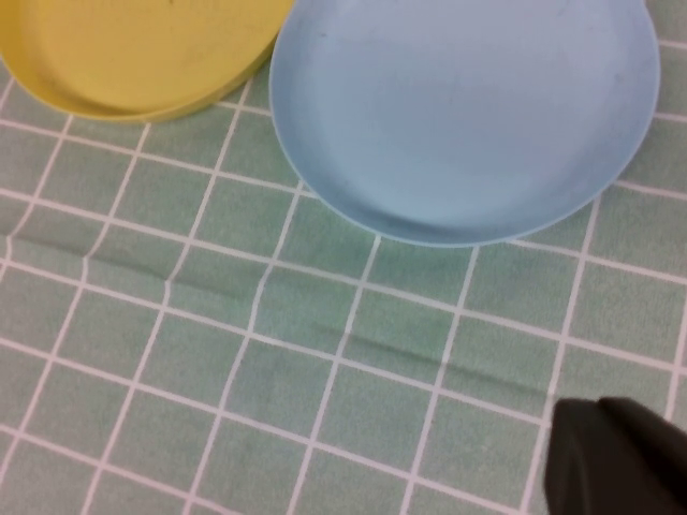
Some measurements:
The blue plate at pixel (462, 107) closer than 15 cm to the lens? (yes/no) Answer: no
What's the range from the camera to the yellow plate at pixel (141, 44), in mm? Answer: 378 mm
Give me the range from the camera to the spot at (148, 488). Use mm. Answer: 313 mm
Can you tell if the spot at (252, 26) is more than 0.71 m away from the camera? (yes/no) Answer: no
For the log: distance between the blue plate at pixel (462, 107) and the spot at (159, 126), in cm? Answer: 17 cm
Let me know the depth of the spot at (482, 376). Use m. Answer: 0.30 m
